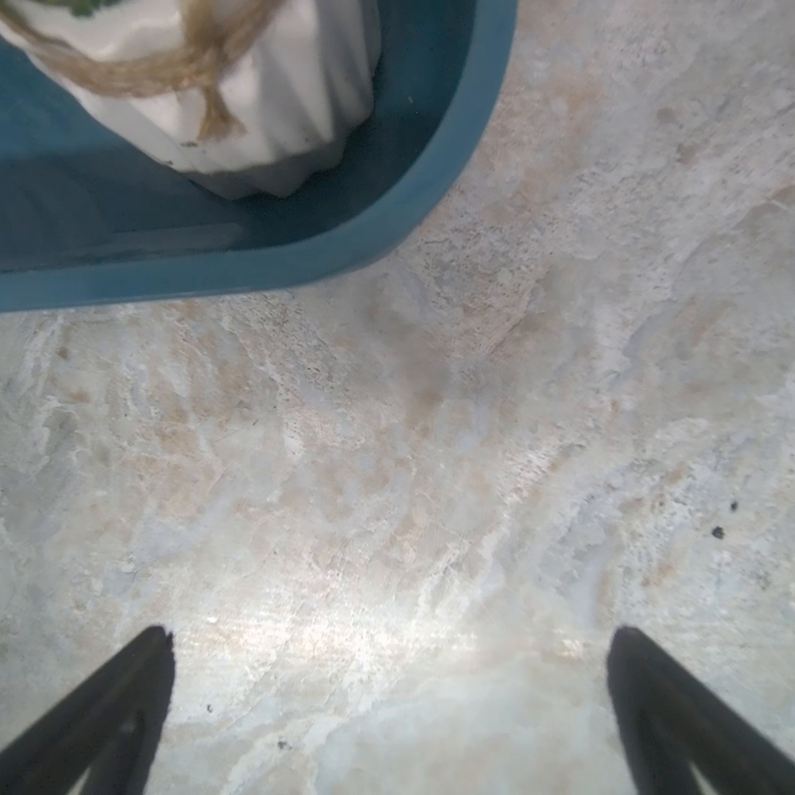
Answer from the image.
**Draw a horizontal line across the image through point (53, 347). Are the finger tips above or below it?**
below

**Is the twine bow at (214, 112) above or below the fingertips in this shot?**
above

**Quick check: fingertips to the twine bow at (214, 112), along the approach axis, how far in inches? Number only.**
2.2

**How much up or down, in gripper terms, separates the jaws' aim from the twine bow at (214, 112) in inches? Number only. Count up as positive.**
3.8

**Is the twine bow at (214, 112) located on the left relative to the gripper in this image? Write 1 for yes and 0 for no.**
1

